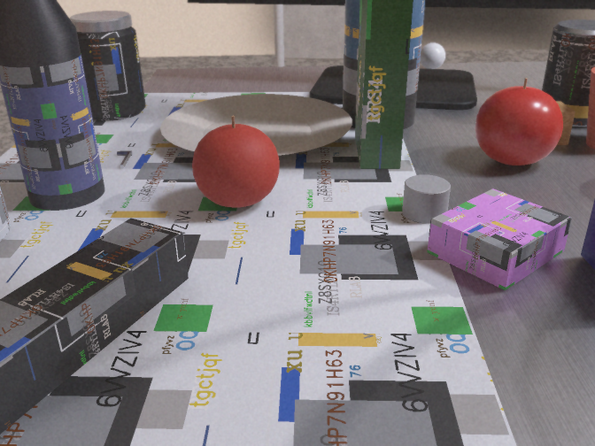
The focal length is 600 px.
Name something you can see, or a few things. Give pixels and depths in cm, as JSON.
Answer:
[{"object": "box", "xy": [498, 237], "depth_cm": 42.1}, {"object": "jar", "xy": [111, 64], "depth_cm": 71.0}, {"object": "ball", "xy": [432, 56], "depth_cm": 92.1}, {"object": "plate", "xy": [265, 113], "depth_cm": 74.9}]

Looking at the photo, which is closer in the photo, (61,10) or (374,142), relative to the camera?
(61,10)

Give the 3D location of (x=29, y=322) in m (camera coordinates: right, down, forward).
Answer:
(-0.146, 0.054, 0.325)

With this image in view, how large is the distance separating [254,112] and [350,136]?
136 millimetres

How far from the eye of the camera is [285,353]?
36.1 centimetres

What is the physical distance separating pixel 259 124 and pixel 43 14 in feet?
0.972

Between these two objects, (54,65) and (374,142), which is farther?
(374,142)

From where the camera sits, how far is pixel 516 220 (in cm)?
44.2

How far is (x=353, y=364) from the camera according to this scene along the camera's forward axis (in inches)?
13.87

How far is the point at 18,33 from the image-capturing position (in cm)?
46.0

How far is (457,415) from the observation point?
1.040 feet

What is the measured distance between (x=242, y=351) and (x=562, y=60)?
20.66 inches

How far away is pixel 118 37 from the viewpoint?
70.2 centimetres

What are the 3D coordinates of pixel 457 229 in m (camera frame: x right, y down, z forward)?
(0.114, 0.005, 0.431)

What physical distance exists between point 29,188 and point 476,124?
42.8cm

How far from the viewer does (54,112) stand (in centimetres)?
49.2

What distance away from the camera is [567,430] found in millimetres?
308
